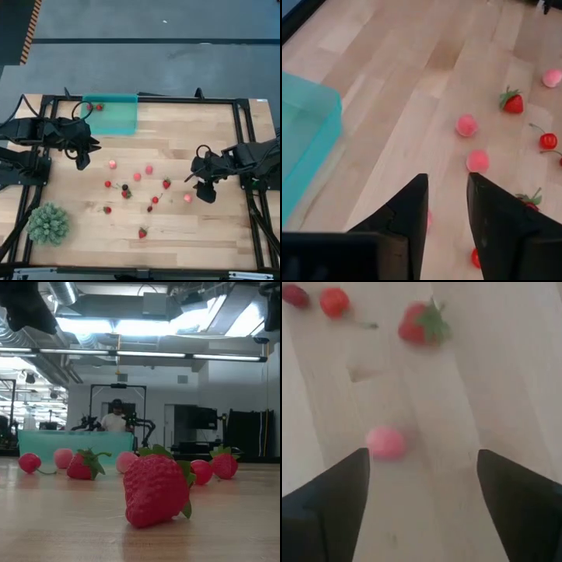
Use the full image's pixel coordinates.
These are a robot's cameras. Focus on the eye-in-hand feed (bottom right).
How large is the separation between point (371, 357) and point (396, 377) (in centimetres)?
3.0

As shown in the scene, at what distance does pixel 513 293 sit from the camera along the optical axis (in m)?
0.213

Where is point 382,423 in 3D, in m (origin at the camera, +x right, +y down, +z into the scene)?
(-0.035, 0.001, 0.222)

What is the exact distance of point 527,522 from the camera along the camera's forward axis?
7.5 cm

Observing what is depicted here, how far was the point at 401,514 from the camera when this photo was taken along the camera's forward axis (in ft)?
0.717

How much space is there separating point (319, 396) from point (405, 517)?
5.30 inches

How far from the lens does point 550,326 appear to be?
0.687ft

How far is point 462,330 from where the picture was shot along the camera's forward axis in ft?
0.710

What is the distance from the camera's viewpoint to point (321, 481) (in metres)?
0.070

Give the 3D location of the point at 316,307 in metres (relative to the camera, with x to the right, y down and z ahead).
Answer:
(-0.100, -0.109, 0.230)

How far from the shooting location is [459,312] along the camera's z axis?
21.7 cm

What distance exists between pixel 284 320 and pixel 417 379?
0.144 metres

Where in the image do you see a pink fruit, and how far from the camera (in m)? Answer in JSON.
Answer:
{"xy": [386, 442], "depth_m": 0.193}

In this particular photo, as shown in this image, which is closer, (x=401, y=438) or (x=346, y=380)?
(x=401, y=438)

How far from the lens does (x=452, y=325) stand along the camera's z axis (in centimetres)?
21.7

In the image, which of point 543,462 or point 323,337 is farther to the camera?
point 323,337

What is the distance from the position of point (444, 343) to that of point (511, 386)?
67 millimetres
